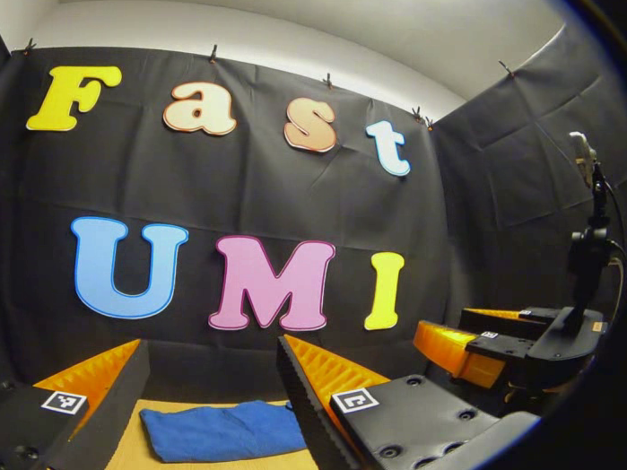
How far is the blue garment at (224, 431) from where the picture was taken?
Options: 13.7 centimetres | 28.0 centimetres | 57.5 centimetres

57.5 centimetres

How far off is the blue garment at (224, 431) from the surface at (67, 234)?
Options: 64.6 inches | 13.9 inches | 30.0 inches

30.0 inches

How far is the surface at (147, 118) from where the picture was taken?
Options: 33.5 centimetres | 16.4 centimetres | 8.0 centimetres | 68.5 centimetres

68.5 centimetres

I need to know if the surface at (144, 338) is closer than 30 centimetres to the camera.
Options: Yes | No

No

